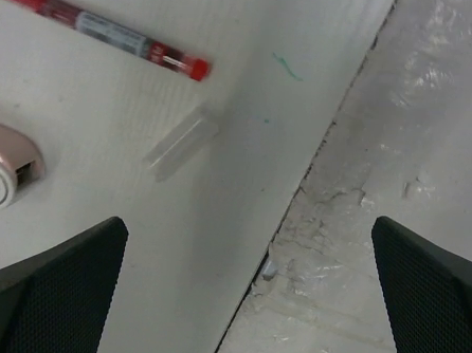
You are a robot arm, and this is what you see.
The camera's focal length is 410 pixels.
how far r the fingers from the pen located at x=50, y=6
Around 132 mm.
